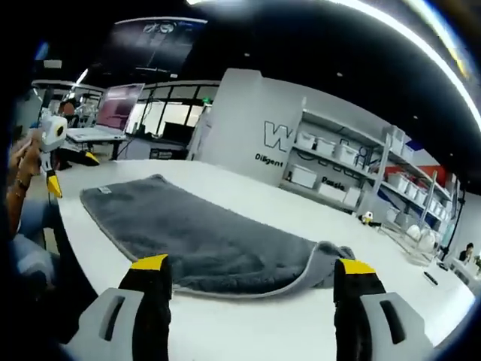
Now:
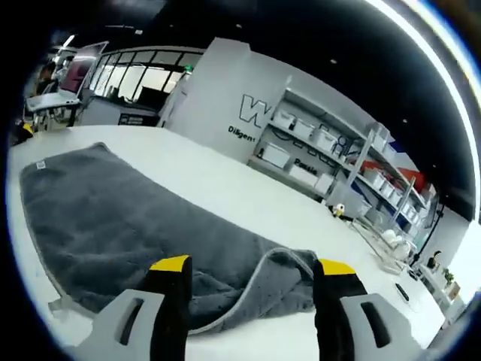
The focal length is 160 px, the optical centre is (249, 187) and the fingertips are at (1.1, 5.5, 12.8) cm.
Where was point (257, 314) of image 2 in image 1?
[310, 285]
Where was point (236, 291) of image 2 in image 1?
[299, 267]
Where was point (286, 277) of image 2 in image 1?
[331, 261]
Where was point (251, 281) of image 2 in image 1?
[309, 262]
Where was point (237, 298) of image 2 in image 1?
[301, 272]
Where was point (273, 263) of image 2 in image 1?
[321, 251]
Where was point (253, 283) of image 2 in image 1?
[310, 263]
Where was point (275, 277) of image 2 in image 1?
[323, 259]
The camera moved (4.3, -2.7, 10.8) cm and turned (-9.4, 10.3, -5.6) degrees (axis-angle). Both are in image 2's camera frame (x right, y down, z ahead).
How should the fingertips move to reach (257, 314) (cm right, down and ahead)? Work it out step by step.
Same point in image 1: (310, 285)
Lens distortion: too large to triangulate
Estimated depth ≈ 15.1 cm
Right of the camera ≈ 1.0 cm
Down from the camera ≈ 15.7 cm
From the fingertips = (right, down, depth) − fingertips = (1.0, 15.7, 15.1) − (1.1, 5.5, 12.8) = (-0.1, 10.2, 2.3) cm
Would the fingertips close on that exact spot? no
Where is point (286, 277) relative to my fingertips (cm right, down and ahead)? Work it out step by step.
Same point in image 1: (331, 261)
Lens distortion: too large to triangulate
Estimated depth ≈ 22.5 cm
Right of the camera ≈ 6.0 cm
Down from the camera ≈ 14.5 cm
From the fingertips = (right, down, depth) − fingertips = (6.0, 14.5, 22.5) − (1.1, 5.5, 12.8) = (4.9, 9.0, 9.7) cm
Would the fingertips close on that exact spot? no
